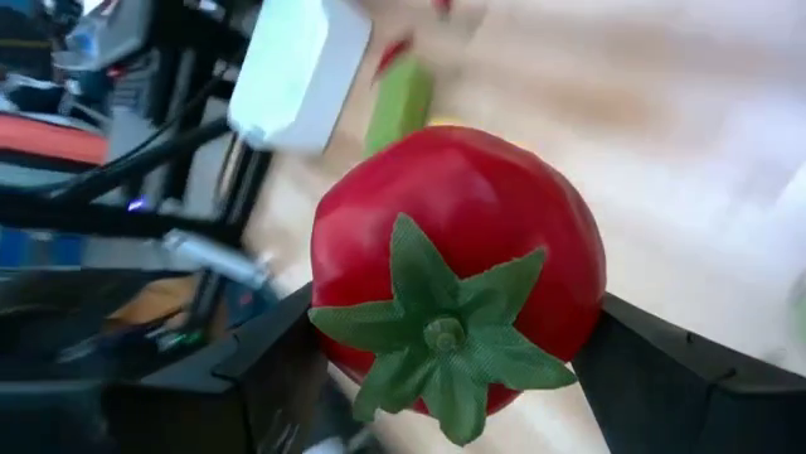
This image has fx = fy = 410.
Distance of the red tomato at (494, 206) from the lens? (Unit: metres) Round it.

0.07 metres

